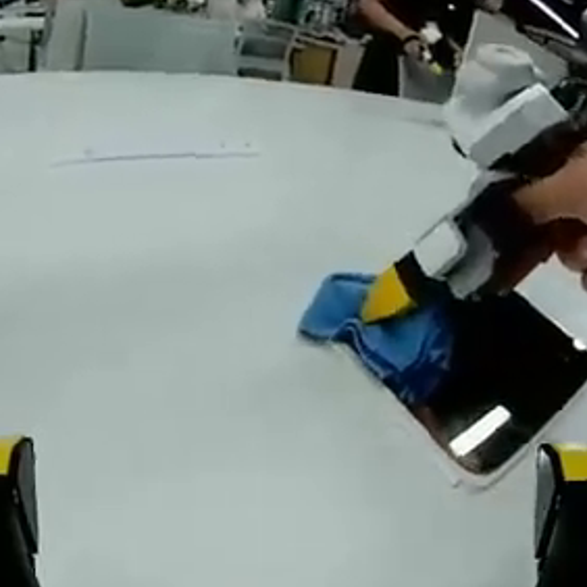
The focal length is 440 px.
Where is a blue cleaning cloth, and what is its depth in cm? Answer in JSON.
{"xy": [409, 348], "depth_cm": 27.5}
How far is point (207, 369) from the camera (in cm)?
27.2
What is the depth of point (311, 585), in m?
0.166
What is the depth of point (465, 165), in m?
0.908
